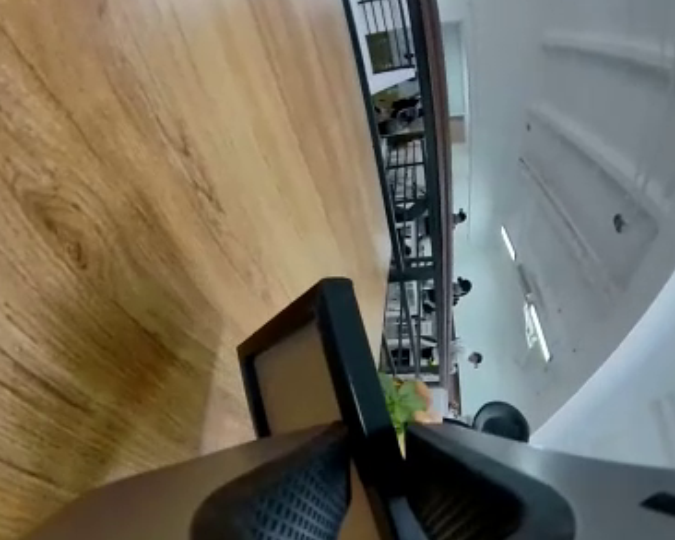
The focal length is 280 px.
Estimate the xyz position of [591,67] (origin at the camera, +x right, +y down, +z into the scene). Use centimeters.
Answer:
(333.3, -290.1, 242.0)

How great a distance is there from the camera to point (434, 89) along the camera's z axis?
2.282 ft

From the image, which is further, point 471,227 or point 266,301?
point 471,227

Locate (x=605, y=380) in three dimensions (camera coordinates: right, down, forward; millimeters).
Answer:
(2188, 892, 1560)

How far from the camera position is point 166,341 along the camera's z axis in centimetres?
14.3

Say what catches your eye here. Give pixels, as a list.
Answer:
- dark railing [399,98]

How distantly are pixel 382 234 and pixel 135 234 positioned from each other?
0.75 metres

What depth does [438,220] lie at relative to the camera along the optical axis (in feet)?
3.29

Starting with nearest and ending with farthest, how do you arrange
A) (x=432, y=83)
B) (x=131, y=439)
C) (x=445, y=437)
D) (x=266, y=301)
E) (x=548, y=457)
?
(x=548, y=457) < (x=445, y=437) < (x=131, y=439) < (x=266, y=301) < (x=432, y=83)

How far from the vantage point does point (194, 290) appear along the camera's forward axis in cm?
16.7

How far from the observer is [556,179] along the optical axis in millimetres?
3790

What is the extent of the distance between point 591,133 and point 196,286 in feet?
15.73

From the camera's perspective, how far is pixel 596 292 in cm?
291.0

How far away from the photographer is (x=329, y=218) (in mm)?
402

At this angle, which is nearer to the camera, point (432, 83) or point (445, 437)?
point (445, 437)

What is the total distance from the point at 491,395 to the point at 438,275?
4.55 meters

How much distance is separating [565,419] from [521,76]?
5.61 meters

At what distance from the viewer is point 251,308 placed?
0.723ft
